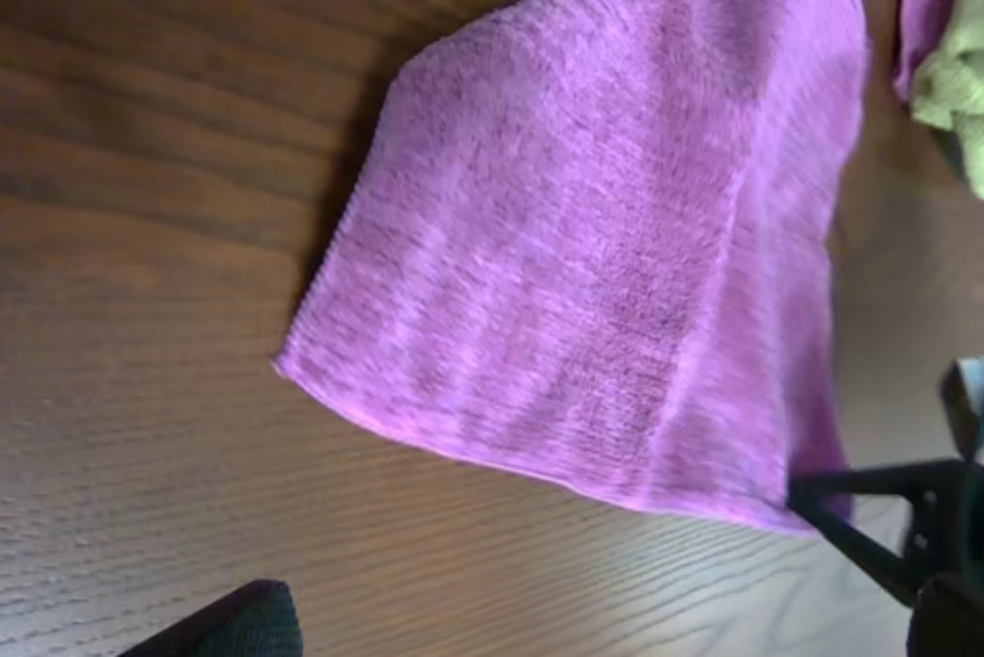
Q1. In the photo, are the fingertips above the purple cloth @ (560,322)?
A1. No.

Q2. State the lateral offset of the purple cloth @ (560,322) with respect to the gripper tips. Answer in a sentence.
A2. The left-right offset of the purple cloth @ (560,322) with respect to the end effector is 1.1 cm left.

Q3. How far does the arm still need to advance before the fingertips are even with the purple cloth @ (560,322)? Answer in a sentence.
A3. The along-axis distance from the fingertips to the purple cloth @ (560,322) works out to 15.5 cm.

